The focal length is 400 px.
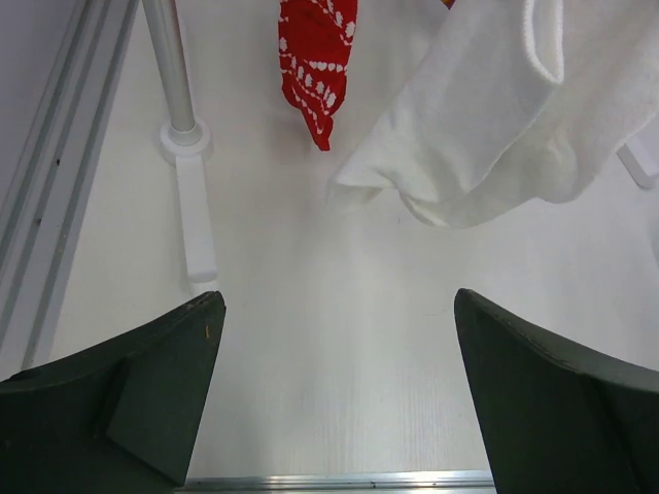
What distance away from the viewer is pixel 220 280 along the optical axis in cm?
42.7

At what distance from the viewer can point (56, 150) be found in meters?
0.453

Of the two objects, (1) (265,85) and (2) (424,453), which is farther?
(1) (265,85)

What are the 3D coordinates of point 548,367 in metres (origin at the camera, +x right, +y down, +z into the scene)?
(0.044, 0.025, 0.082)

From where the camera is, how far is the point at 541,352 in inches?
3.42

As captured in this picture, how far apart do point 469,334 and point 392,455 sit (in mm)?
321

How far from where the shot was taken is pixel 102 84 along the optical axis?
489mm

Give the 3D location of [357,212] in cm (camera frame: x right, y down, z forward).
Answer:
(2.8, -4.2, 48.7)

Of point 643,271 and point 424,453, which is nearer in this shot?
point 424,453

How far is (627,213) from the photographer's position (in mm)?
571

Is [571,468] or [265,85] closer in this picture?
[571,468]

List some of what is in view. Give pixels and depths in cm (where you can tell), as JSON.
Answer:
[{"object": "red sock", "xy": [317, 62], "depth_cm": 38.3}, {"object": "white sock", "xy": [494, 134]}]

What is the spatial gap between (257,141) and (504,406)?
45.0 centimetres

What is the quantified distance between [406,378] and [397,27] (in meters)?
0.515

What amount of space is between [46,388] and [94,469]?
0.022 meters

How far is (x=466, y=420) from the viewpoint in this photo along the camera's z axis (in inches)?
16.68

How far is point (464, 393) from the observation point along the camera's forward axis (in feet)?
1.423

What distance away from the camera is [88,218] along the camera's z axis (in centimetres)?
42.5
